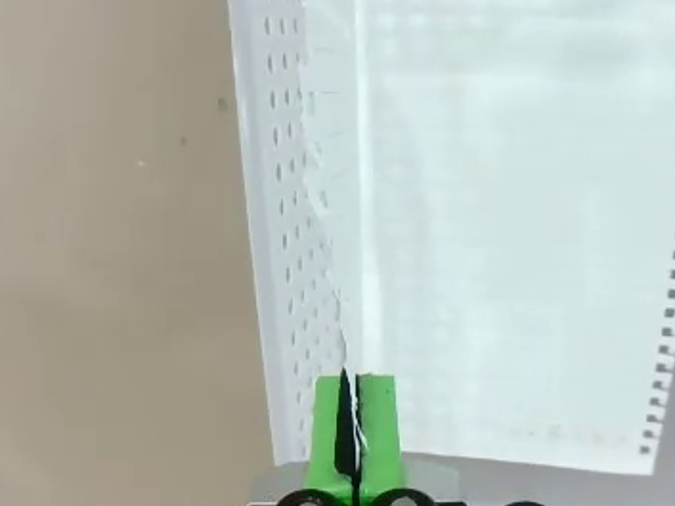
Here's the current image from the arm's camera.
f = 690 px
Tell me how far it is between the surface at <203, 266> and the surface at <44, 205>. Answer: 0.092 meters
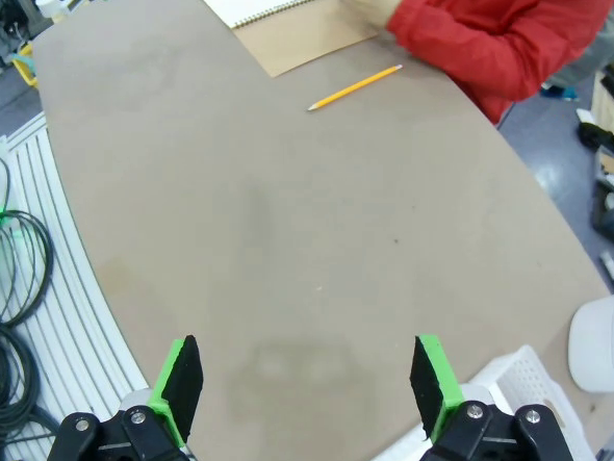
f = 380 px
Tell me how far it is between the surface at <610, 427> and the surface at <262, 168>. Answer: 0.643 meters
